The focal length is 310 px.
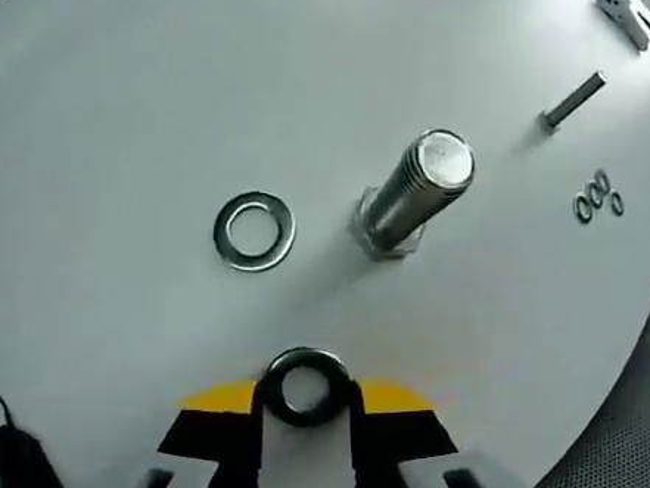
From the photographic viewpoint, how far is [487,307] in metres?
0.14

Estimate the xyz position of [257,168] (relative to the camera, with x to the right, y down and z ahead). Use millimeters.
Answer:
(-31, -35, 141)

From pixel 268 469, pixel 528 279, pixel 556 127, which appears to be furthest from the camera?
pixel 556 127

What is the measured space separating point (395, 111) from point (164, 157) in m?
0.12

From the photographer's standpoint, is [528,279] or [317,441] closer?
[317,441]

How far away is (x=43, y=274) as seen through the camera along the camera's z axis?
0.400 ft

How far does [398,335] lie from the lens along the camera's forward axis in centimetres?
13.0

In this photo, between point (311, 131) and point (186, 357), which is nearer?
point (186, 357)

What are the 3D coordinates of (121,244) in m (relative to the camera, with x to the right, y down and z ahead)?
(-0.099, 0.000, 0.130)

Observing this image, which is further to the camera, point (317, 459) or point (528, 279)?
point (528, 279)

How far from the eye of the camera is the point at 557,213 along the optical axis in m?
0.15

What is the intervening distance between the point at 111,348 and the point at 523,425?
0.22 metres

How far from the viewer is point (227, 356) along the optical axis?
4.87 inches

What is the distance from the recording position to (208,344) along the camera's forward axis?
124mm

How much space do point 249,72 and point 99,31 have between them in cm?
16.1

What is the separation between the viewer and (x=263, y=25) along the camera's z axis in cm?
16.2

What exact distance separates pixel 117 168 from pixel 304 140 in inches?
4.01

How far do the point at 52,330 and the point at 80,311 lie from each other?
2.7cm

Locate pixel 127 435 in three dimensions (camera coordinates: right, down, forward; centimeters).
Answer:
(-9.7, 9.7, 11.1)

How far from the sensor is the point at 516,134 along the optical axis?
157mm

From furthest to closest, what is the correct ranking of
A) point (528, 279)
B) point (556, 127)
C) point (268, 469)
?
point (556, 127)
point (528, 279)
point (268, 469)

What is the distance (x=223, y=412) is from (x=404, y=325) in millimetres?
85

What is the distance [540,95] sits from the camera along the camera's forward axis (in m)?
0.17
